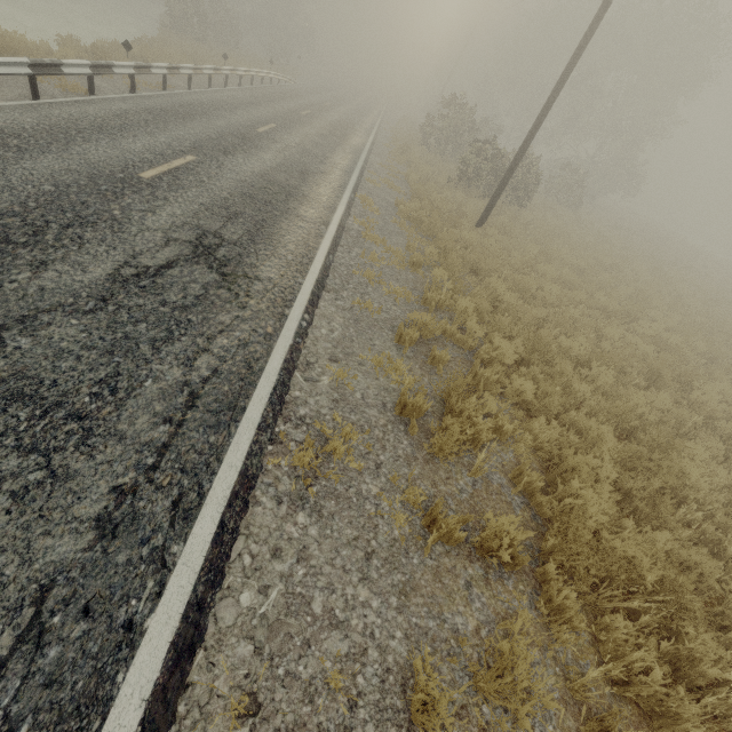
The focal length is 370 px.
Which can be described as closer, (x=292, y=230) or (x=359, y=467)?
(x=359, y=467)

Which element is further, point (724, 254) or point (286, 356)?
point (724, 254)

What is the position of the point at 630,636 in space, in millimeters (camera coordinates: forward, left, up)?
(3656, -2645, -2702)

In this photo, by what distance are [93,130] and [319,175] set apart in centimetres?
570

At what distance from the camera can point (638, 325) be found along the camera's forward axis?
10.7 metres

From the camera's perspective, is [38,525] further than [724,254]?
No

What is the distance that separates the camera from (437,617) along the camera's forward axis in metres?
3.13

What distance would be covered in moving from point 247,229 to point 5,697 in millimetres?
6597

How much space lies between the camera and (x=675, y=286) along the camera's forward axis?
55.1 feet

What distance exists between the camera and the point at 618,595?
391 cm

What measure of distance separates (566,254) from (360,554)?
50.8 feet

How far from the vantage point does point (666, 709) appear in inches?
127

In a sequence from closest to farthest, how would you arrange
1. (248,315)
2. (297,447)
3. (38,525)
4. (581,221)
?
(38,525)
(297,447)
(248,315)
(581,221)

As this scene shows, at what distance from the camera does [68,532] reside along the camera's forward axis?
2.54 metres

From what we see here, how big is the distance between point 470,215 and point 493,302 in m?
6.72

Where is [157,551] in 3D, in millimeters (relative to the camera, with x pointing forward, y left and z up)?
(2662, 1518, -1352)

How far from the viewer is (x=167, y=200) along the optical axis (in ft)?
21.6

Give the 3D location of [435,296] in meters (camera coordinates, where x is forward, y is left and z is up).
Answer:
(7.39, -1.40, 1.40)

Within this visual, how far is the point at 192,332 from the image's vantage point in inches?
173

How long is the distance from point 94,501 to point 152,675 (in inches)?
49.2

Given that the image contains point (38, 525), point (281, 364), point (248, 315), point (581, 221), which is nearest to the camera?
point (38, 525)

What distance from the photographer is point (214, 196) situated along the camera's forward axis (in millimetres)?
7441
